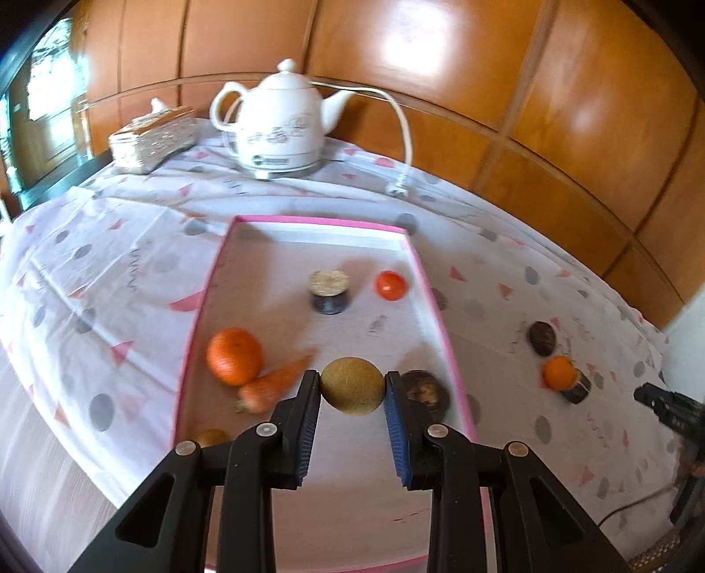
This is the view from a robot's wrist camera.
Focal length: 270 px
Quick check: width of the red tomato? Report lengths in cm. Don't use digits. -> Three centimetres.
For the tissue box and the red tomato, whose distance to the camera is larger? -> The tissue box.
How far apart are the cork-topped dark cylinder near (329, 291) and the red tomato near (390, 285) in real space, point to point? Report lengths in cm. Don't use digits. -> Six centimetres.
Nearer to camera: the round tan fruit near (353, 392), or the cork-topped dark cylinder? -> The round tan fruit.
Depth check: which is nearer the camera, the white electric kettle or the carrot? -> The carrot.
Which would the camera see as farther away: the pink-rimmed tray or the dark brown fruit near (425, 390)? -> The pink-rimmed tray.
